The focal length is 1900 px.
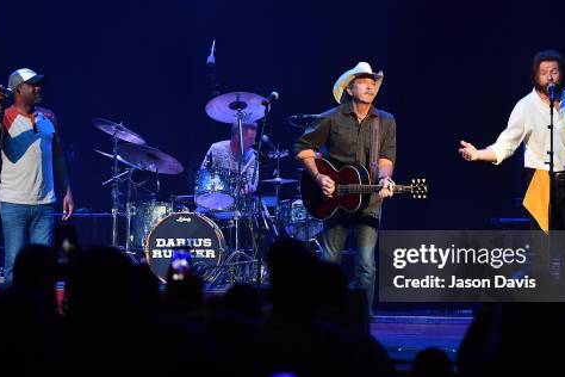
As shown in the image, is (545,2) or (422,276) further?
(545,2)

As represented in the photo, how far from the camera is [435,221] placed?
2580cm

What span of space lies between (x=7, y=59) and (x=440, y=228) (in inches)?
280

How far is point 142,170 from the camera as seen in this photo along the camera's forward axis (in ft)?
85.0

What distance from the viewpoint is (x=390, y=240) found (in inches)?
826

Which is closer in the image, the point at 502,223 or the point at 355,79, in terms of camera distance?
the point at 355,79

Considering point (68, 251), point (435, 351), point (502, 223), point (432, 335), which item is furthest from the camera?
point (502, 223)

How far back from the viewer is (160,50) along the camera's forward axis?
92.3 ft

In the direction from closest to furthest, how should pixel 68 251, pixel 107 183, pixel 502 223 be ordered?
pixel 68 251
pixel 502 223
pixel 107 183

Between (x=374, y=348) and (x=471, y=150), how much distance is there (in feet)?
33.2

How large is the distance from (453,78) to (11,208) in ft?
30.1

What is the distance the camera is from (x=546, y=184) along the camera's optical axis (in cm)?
1763

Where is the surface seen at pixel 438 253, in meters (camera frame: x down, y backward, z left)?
(0.68, -20.06, -1.64)

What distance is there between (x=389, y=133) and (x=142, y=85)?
10.7m

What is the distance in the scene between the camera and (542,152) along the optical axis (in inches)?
702

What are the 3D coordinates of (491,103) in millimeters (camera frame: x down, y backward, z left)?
(-1139, -25409, -2795)

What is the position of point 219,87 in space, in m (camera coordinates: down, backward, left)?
(-1.47, -27.91, 0.92)

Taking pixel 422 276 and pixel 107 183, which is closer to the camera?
pixel 422 276

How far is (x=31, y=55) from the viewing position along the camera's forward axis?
92.6 feet

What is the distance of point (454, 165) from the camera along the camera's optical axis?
25762 mm

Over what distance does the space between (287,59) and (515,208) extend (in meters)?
4.97

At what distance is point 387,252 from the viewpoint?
20689 millimetres

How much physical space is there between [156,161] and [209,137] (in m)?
4.29
